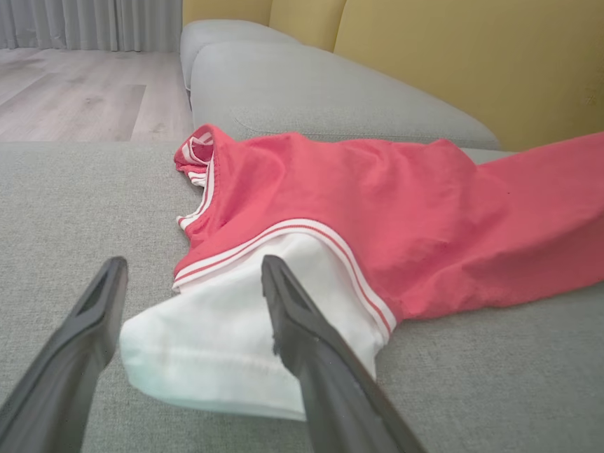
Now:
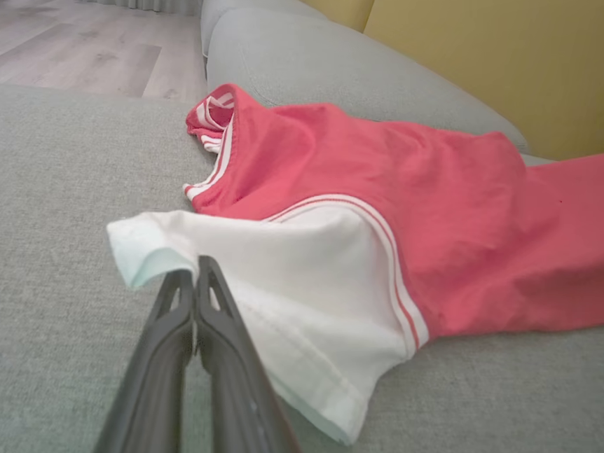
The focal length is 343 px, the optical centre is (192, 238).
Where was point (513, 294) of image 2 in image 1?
[463, 278]
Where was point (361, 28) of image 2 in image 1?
[330, 48]
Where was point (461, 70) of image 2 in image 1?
[427, 77]
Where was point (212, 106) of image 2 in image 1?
[195, 145]
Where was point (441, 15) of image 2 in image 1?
[402, 29]
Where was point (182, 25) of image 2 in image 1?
[163, 62]
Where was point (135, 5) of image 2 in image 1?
[117, 48]
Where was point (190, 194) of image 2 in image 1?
[183, 225]
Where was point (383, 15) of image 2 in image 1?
[350, 34]
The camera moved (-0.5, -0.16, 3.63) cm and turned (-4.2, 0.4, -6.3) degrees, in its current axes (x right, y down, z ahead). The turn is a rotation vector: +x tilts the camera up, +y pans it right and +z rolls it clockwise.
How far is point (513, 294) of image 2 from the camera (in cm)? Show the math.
Same point in image 1: (463, 278)
Lens distortion: too large to triangulate
Depth by eye ≈ 17.0 cm
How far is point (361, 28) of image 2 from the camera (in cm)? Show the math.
Same point in image 1: (330, 48)
Lens distortion: too large to triangulate
Depth by eye ≈ 145.5 cm
